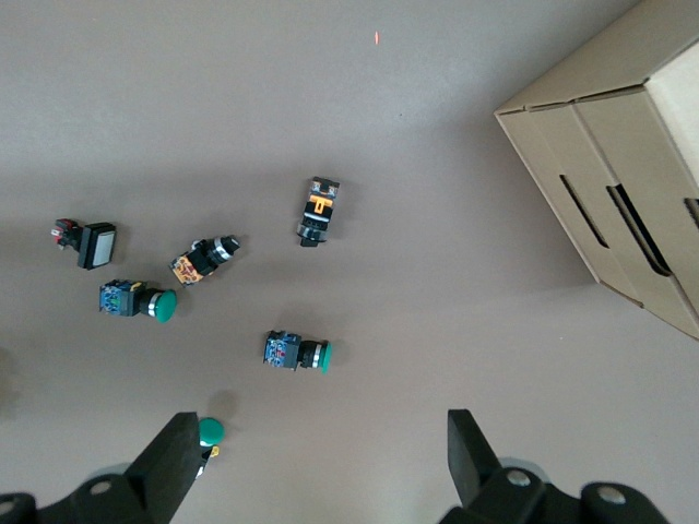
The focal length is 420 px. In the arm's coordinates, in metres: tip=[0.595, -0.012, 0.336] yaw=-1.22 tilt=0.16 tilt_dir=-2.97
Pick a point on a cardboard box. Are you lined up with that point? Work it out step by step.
Cardboard box: pixel (611, 163)
Spot straight below the gripper: (347, 236)
Gap right in the picture ≈ 0.194 m
Gap up in the picture ≈ 0.088 m
Picture right, in the arm's axes = (cos(yaw), sin(yaw)) = (cos(-1.22), sin(-1.22)) = (0.344, -0.939)
Picture up, in the arm's axes = (-sin(yaw), cos(yaw)) = (0.939, 0.344)
Move = gap right × picture right + gap up × picture up = 0.194 × (0.344, -0.939) + 0.088 × (0.939, 0.344) = (0.149, -0.152) m
New position = tip + move = (0.595, -0.012) + (0.149, -0.152) = (0.744, -0.164) m
Length of the move = √(0.149² + (-0.152)²) = 0.213 m
Lined up (within 0.02 m)? 0.213 ≥ 0.02, so no
